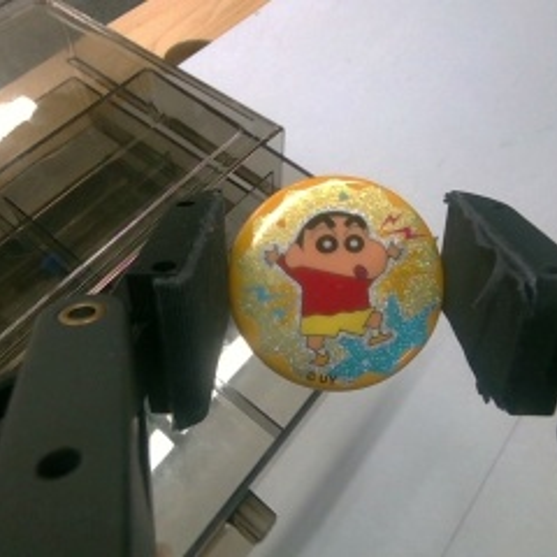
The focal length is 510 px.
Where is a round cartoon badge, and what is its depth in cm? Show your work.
Position in the image: (333, 261)
Opposite edges: (230, 283), (442, 283)
Span in the image = 442 - 230 = 212 px
True span ≈ 3.9 cm
Depth = focal length × true span / span in the image = 510 × 3.9 / 212 = 9.4 cm
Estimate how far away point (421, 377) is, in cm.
24.5
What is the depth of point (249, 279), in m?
0.09
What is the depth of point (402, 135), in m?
0.33
